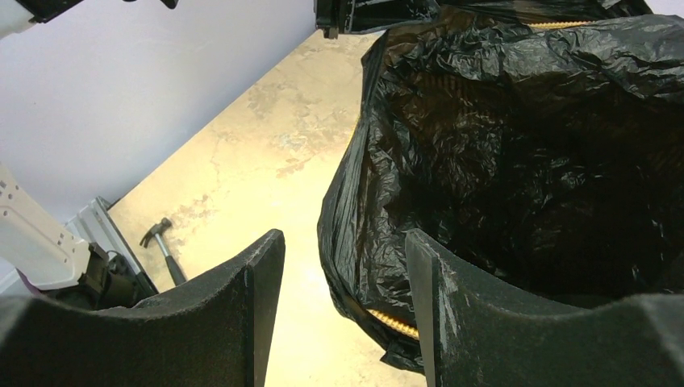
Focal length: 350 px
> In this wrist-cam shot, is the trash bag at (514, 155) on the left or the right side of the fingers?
right
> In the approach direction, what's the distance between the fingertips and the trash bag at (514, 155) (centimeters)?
13.8
